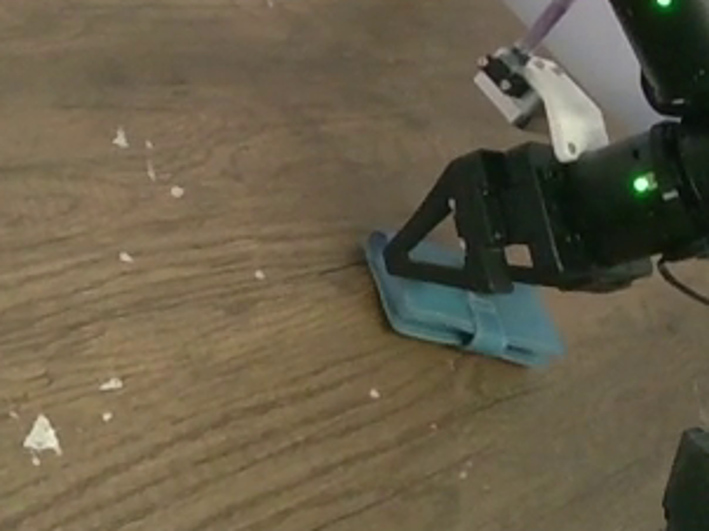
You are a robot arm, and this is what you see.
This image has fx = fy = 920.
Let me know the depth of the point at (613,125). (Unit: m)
About 0.838 m from the camera.

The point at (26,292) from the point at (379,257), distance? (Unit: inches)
Looks like 8.1 in.

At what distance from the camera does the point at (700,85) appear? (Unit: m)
That's 0.393 m.

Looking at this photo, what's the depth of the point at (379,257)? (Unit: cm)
It's 53.7 cm away.

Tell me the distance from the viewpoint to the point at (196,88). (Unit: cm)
Maybe 57.4 cm.

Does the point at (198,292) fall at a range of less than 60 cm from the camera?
yes

